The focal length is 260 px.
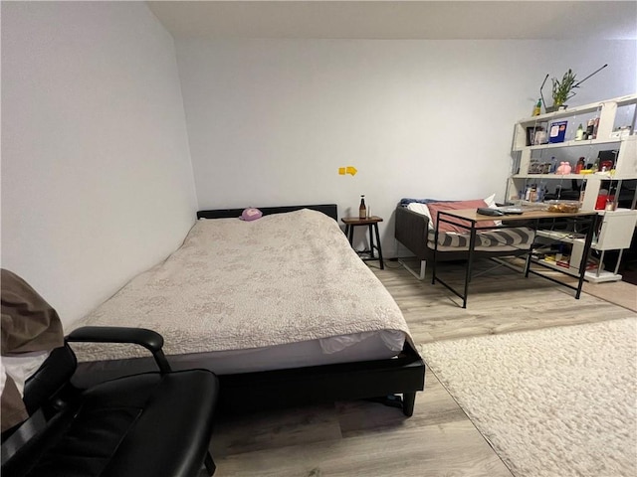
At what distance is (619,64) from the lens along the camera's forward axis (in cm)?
307

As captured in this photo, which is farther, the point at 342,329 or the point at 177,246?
the point at 177,246

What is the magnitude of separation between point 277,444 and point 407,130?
3.13 meters

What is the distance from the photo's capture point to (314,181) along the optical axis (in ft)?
9.87

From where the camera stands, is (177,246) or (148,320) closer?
(148,320)

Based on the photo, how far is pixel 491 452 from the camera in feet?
3.47

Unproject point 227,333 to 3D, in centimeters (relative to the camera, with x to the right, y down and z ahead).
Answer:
(-36, 38, 102)

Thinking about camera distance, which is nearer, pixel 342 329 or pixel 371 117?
pixel 342 329

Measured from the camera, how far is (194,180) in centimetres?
285

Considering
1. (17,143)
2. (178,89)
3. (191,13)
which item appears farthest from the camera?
(178,89)

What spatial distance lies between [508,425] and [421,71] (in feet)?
10.6

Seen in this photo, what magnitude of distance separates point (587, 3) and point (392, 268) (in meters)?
2.96

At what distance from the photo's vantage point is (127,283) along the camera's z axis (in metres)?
1.49

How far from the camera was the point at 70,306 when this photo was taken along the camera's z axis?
1.12m

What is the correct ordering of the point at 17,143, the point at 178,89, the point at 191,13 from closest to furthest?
the point at 17,143
the point at 191,13
the point at 178,89

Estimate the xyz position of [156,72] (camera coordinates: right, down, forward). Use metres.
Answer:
(-1.33, -1.38, 2.11)

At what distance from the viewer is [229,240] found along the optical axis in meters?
2.33

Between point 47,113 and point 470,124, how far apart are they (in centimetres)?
366

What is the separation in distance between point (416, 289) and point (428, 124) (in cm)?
195

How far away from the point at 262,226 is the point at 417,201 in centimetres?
183

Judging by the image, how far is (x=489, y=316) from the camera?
1.99m

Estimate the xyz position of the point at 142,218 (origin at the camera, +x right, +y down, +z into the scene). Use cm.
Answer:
(-119, -14, 173)

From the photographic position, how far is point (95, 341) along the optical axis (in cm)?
85
